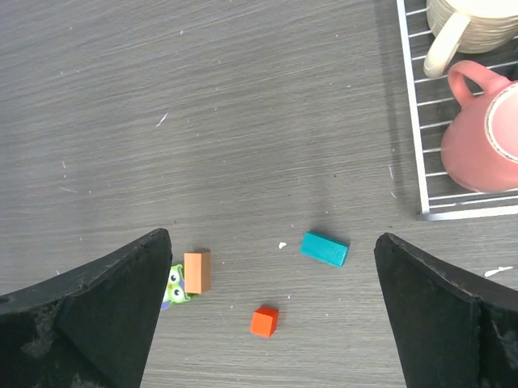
Question: If the arm must stay on the far side of the teal block located at (320, 246) from the mauve-pink cup, which side of the teal block located at (320, 246) should it be on, right or left?
Answer: left

Question: If I stand where the camera is, which way do I move my hand to go from the teal block located at (320, 246) to the cream mug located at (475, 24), left or right?
Answer: right

Question: Which half of the frame is the worse place to drop a tool that must not touch the mauve-pink cup, right or left?
Answer: right

Question: To switch this shot from landscape to portrait, suppose you rotate it a quarter turn to the right, clockwise. Would the orange block located at (265, 317) then sit below or above the cream mug?
Answer: above

Question: If a fog effect that thickens with distance were added to this image, which of the mauve-pink cup or the teal block located at (320, 246) would stay more clearly visible?
Answer: the mauve-pink cup

Question: With +z pointing forward from the camera, does the cream mug have the greater z coordinate compared with the orange block located at (265, 317)?
Answer: no

